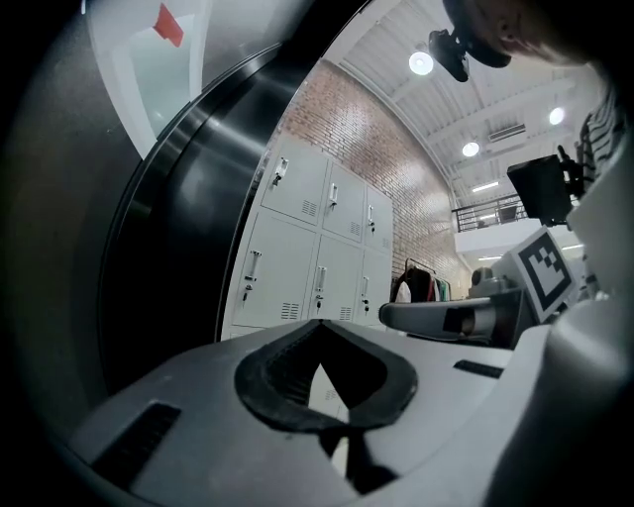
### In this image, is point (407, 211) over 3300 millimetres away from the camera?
No

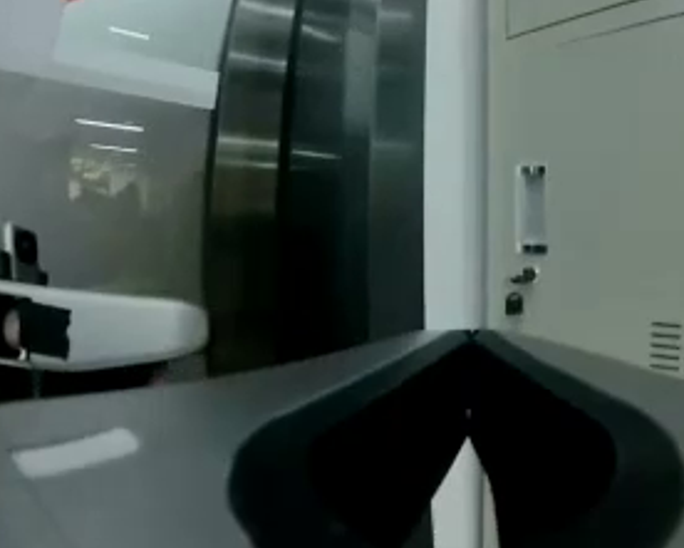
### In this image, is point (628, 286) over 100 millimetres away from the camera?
Yes

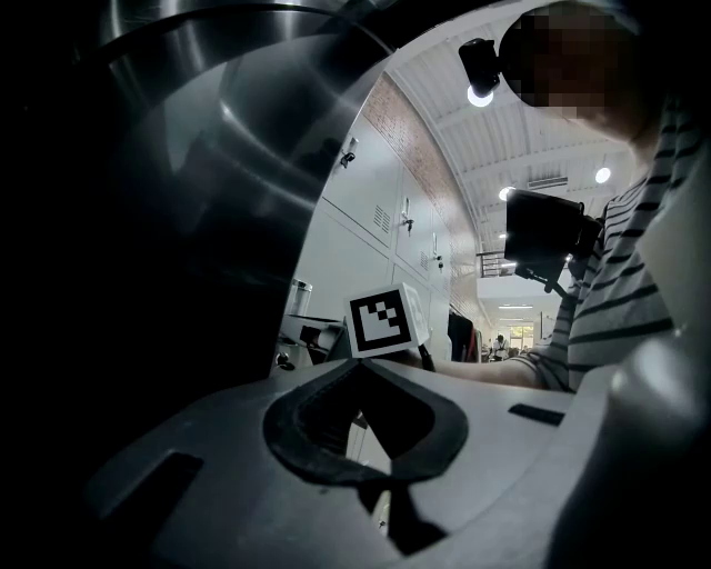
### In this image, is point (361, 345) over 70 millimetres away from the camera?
Yes

